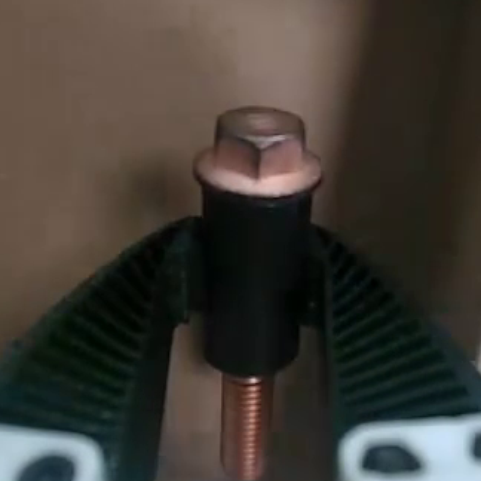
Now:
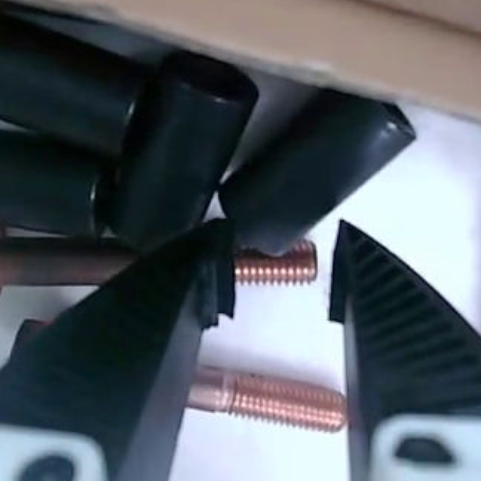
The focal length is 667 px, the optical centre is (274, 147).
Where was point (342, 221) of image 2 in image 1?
out of view
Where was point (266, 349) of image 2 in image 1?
out of view
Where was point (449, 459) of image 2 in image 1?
on the gripper
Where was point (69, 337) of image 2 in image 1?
on the gripper
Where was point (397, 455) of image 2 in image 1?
on the gripper
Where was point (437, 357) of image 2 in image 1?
on the gripper
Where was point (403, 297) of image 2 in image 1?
on the gripper
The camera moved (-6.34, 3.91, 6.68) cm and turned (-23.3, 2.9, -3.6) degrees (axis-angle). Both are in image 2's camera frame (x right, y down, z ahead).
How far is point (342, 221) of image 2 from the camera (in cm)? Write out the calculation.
Same point in image 1: out of view, so can't triangulate
Depth ≈ 13.4 cm
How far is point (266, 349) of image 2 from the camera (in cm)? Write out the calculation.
Same point in image 1: out of view, so can't triangulate
Depth ≈ 15.0 cm
